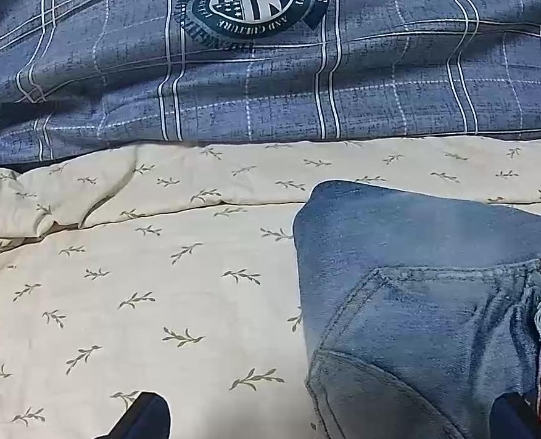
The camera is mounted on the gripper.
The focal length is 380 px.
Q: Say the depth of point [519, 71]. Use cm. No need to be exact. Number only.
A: 38
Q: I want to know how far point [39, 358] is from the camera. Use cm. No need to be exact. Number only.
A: 20
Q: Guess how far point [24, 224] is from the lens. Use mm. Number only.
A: 304
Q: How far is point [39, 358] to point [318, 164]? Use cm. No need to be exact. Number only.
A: 28
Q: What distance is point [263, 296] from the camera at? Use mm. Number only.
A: 228
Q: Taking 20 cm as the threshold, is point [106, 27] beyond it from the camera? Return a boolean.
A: true
